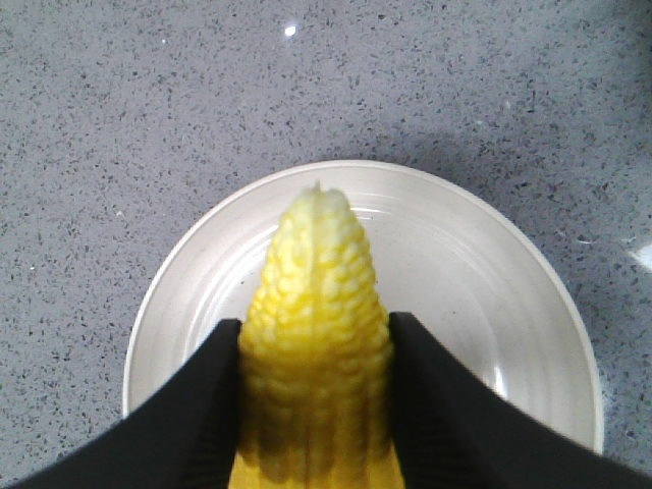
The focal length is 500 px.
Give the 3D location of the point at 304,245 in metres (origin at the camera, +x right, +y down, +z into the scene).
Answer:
(-0.002, 0.003, 0.096)

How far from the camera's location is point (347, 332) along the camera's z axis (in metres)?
0.097

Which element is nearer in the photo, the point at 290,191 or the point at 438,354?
the point at 438,354

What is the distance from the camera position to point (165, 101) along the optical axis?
273mm

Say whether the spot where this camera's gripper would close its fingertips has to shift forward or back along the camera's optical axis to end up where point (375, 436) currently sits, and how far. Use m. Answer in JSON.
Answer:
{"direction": "back", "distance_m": 0.019}

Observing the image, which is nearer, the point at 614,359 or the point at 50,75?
the point at 614,359

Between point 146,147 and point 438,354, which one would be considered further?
point 146,147

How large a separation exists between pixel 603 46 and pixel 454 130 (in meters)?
0.077

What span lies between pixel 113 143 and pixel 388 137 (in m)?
0.149

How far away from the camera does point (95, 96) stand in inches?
11.15

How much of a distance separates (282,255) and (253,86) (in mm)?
185

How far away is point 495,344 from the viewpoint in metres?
0.210

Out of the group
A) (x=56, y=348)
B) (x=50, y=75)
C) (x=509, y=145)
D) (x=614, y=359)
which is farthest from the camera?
(x=50, y=75)

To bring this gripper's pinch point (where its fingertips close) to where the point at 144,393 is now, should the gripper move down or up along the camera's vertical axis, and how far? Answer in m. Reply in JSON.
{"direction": "down", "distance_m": 0.044}

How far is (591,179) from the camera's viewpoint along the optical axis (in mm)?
222

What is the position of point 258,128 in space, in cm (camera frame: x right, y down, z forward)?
(-2.8, -5.2, 25.8)

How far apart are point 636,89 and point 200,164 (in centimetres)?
20.9

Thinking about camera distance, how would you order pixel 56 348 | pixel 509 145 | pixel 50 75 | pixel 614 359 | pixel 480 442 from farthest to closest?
pixel 50 75 → pixel 56 348 → pixel 509 145 → pixel 614 359 → pixel 480 442

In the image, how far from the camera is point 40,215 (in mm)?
276

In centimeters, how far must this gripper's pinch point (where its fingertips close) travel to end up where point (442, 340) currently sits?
11.4

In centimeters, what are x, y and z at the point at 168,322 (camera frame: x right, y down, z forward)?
(-6.7, 4.4, 23.6)

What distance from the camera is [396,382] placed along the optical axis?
0.104 m

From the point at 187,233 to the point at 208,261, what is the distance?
1.8 cm

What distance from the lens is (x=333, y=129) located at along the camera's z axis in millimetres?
249

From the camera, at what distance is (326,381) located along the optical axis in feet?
0.317

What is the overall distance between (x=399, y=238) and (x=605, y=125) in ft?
0.344

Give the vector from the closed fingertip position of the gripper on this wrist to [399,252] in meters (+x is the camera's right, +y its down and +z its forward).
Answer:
(0.039, -0.020, 0.106)
